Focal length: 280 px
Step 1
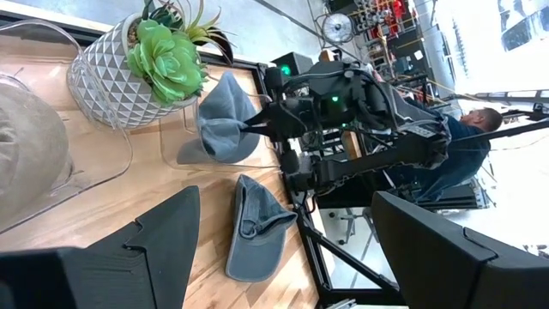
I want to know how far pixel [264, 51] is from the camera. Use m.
2.92
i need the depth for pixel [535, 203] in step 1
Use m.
3.52
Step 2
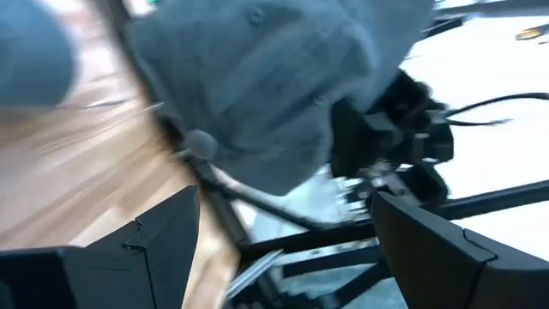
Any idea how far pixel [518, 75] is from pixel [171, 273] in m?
3.48
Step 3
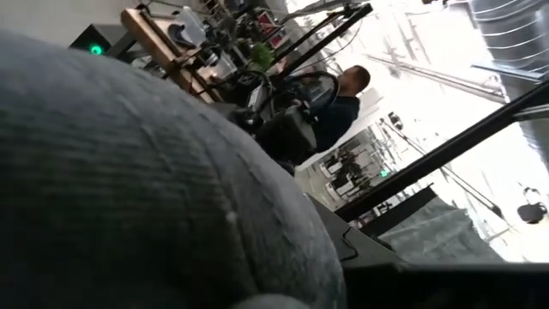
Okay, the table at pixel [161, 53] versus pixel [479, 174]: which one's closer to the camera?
table at pixel [161, 53]
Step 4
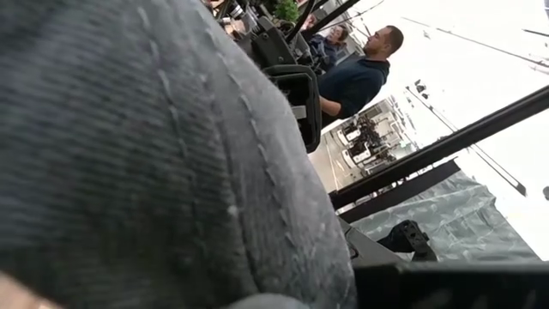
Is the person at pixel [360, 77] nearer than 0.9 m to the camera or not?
No.
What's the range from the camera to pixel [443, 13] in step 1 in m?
4.53
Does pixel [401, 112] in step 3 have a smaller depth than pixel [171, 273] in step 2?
No.
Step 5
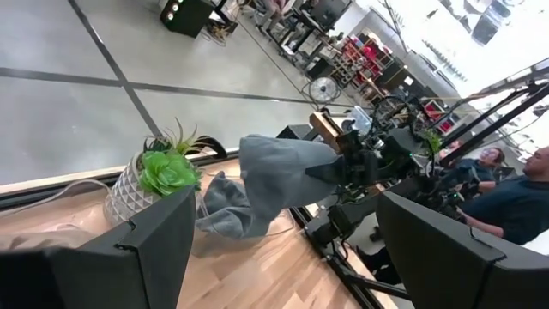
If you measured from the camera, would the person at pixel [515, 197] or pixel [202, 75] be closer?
person at pixel [515, 197]
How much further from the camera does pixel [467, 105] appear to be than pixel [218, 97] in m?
1.50
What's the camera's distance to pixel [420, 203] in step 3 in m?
2.35
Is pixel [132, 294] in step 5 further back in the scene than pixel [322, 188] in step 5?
No.
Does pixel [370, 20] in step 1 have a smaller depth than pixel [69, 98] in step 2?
No.
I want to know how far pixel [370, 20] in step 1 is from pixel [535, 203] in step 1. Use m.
3.78
